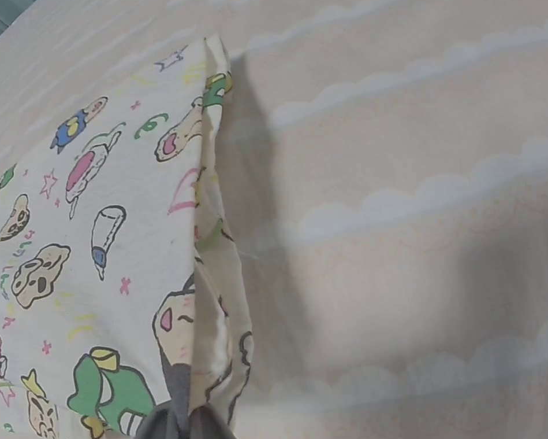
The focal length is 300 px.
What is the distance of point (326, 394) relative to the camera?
0.398 feet

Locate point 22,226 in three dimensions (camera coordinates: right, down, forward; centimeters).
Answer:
(-17.5, 0.2, 16.2)

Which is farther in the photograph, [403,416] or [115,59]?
[115,59]

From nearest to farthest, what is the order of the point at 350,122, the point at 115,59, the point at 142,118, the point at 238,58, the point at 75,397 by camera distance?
the point at 75,397 → the point at 142,118 → the point at 350,122 → the point at 238,58 → the point at 115,59

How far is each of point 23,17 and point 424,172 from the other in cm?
134.2

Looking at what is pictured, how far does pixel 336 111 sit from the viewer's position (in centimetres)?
17.8

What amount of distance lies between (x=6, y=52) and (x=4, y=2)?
798mm

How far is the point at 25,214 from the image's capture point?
0.547 feet

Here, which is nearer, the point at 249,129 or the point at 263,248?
the point at 263,248

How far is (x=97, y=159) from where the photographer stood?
149mm

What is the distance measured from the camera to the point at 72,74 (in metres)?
0.311

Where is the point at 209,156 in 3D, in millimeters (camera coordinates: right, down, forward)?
(-28, -29, 133)

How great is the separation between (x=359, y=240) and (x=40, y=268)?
0.172 m

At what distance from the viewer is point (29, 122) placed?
0.303 m

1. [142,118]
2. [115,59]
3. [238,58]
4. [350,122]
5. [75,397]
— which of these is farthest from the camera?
[115,59]

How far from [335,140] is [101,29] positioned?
15.38 inches

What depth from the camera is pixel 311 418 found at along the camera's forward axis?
0.118 m

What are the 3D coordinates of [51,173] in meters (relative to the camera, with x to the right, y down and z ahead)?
(-0.151, -0.035, 0.168)

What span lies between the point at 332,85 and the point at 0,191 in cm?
28.1

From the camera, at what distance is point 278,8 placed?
0.751 ft

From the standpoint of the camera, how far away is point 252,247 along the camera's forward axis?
157 mm

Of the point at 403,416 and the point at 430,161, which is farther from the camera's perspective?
the point at 430,161
